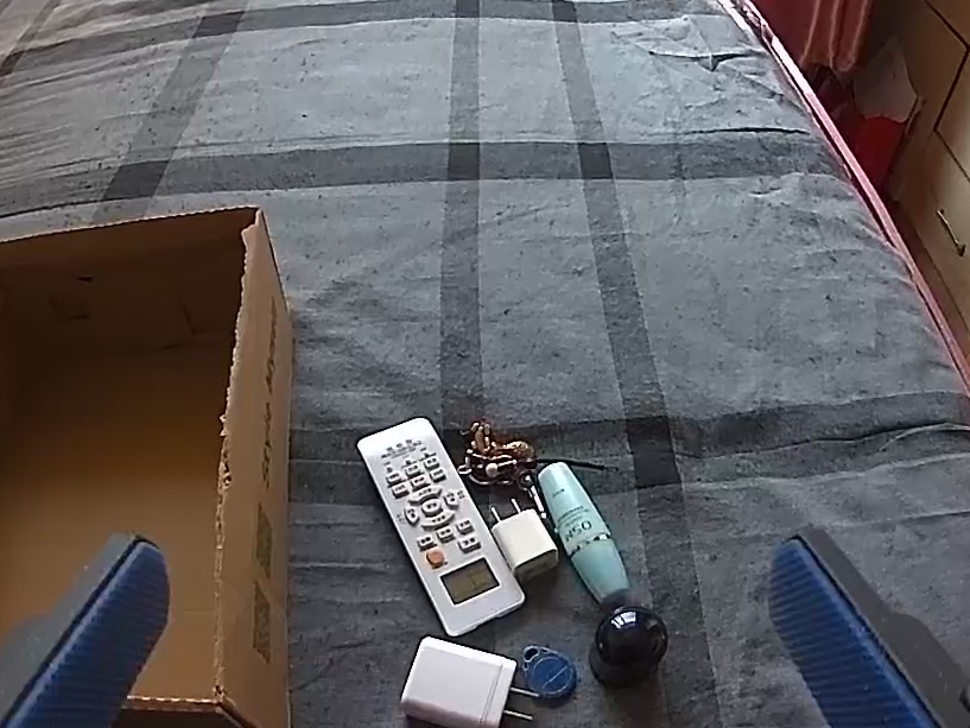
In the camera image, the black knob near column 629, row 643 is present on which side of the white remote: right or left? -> right
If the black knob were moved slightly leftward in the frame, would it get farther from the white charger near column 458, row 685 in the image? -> no
